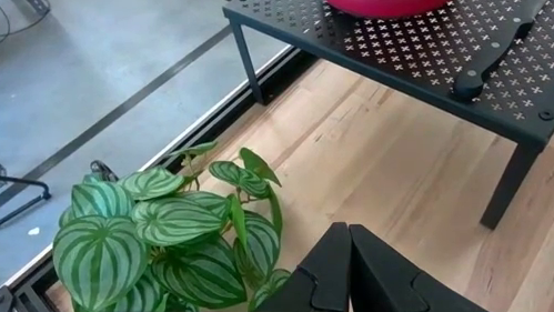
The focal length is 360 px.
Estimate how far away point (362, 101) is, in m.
0.46
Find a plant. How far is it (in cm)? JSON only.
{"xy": [148, 259], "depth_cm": 22.1}
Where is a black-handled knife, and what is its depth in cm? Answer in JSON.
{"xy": [469, 81], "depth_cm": 25.3}
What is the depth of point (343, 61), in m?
0.30
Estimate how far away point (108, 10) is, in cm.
237.1
